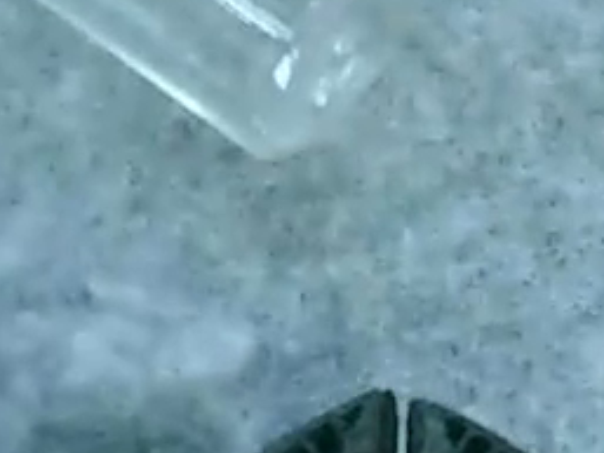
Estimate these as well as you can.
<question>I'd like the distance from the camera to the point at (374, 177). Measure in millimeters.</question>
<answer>Its depth is about 148 millimeters.</answer>
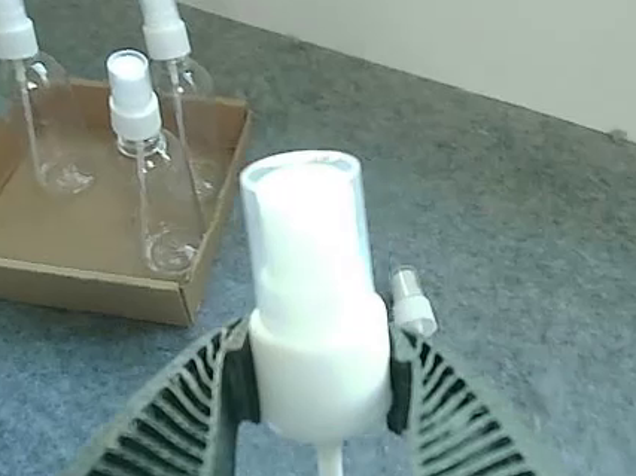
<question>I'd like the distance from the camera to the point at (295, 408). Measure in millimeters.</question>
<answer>Its depth is about 115 millimeters.</answer>
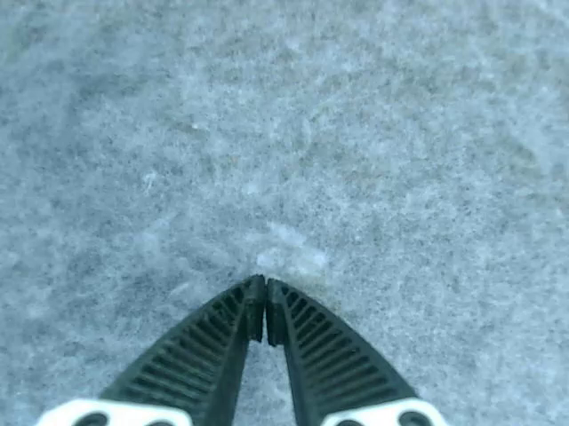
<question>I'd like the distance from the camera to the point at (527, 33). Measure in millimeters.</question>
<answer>Its depth is about 146 millimeters.</answer>
